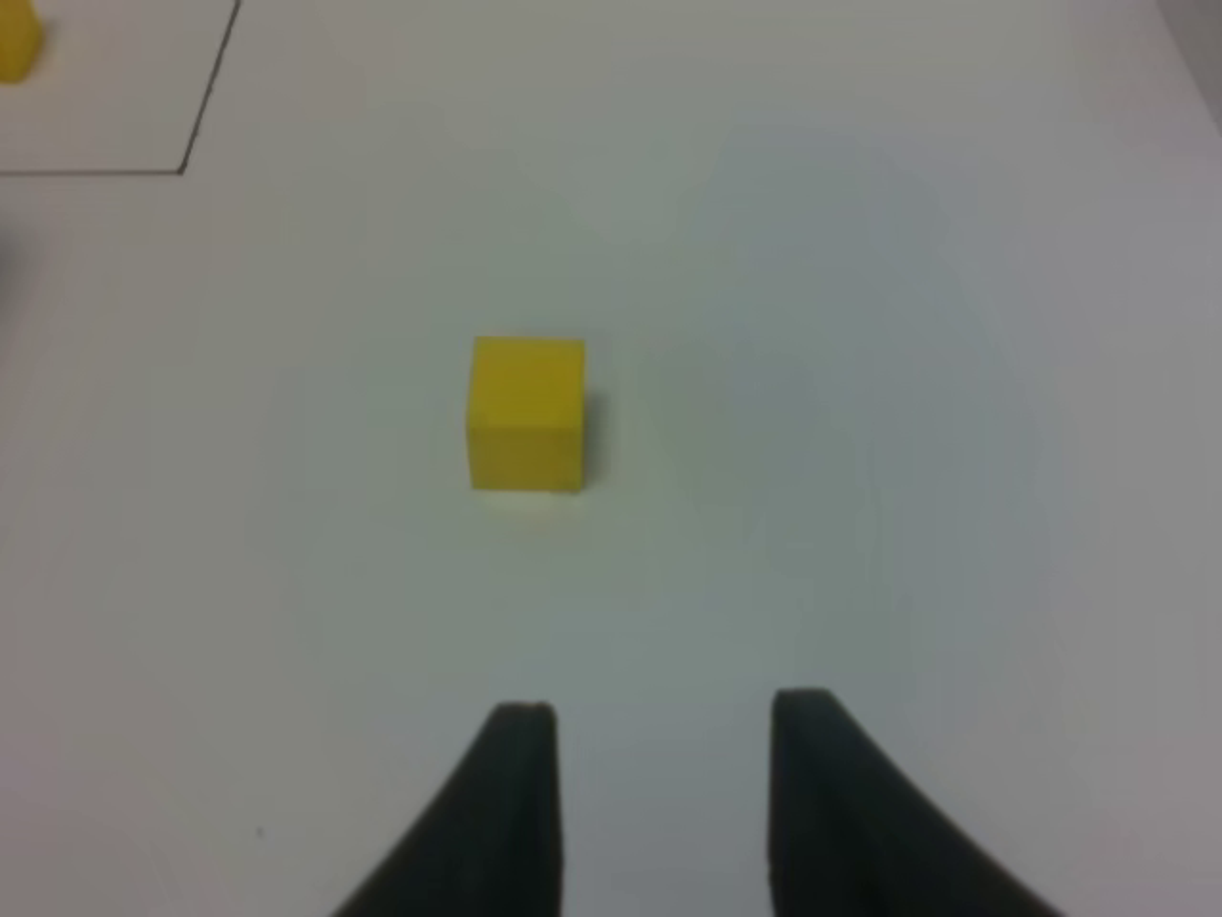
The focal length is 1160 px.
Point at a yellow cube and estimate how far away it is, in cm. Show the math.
Pixel: (527, 381)
Endpoints: (525, 339), (525, 490)
Span in the image = 490 − 339 = 151 px
Actual span ≈ 5.4 cm
Distance = focal length × actual span ÷ span in the image = 1160 × 5.4 ÷ 151 = 41.5 cm
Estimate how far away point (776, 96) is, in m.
0.566
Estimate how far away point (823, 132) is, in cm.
55.2
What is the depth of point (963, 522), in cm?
42.2
